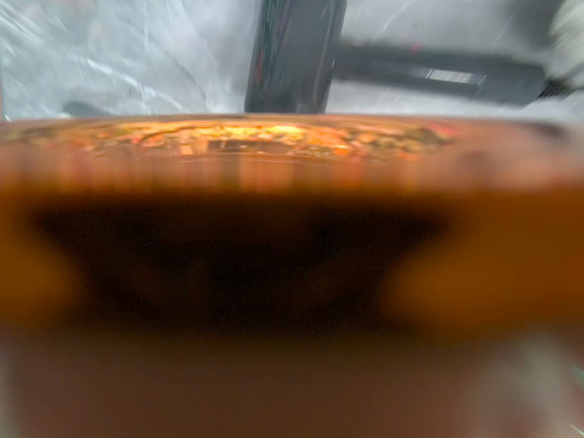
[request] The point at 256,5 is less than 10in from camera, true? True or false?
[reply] False.
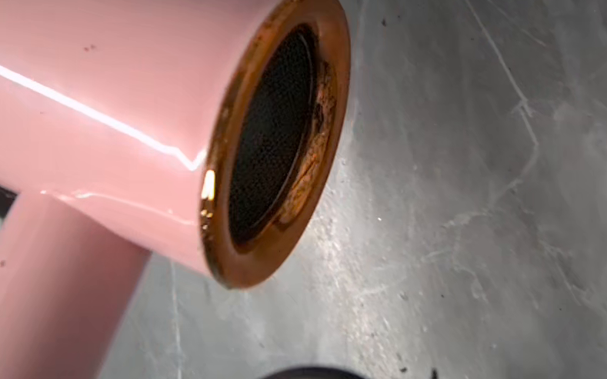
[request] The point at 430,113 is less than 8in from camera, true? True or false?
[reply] False.
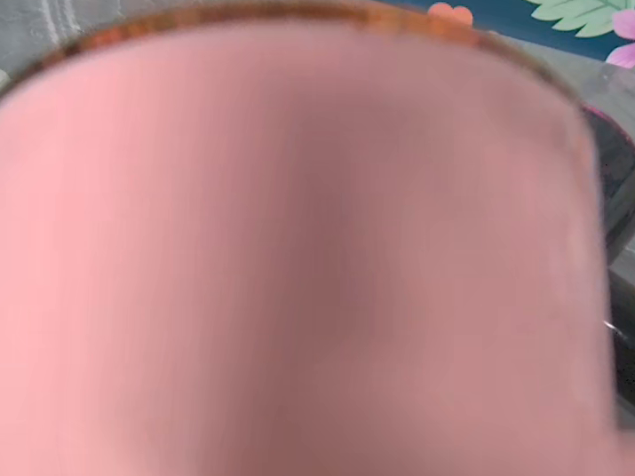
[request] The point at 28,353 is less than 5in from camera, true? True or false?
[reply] True.
